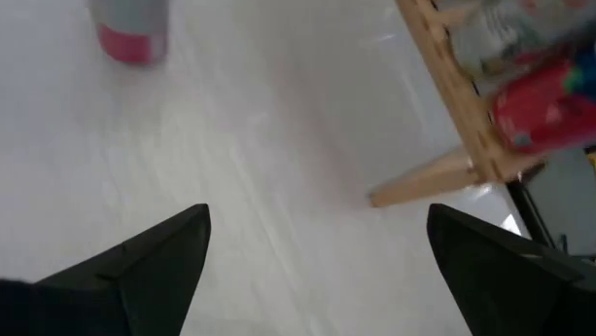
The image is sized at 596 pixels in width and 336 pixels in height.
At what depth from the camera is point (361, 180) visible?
15.94 inches

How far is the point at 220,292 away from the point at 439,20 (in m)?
0.319

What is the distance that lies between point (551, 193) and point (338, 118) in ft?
1.378

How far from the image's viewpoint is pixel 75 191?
0.919 ft

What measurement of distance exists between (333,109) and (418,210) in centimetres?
17.8

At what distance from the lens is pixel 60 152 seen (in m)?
0.283

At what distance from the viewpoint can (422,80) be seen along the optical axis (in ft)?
1.626

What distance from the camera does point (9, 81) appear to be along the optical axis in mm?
281

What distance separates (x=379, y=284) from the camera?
14.90 inches

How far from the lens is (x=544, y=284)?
2.57 inches

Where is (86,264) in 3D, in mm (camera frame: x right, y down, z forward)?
(-43, 20, 63)

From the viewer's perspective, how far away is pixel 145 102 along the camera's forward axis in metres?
0.323

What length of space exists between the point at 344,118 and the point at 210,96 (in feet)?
0.568

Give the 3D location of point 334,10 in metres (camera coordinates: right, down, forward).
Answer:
(0.054, -0.229, 0.460)

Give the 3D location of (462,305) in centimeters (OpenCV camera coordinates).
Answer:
(4.7, 3.9, 9.1)

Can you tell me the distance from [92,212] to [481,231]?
307mm

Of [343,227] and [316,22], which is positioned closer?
[343,227]

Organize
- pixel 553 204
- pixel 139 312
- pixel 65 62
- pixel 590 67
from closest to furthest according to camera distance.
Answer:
pixel 139 312
pixel 590 67
pixel 65 62
pixel 553 204

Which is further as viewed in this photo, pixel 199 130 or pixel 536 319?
pixel 199 130

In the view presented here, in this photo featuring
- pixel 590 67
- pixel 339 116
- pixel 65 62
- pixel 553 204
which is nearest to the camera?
pixel 590 67

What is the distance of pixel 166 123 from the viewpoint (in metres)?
0.327

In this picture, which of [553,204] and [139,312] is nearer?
[139,312]

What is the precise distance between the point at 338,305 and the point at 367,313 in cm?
3.8
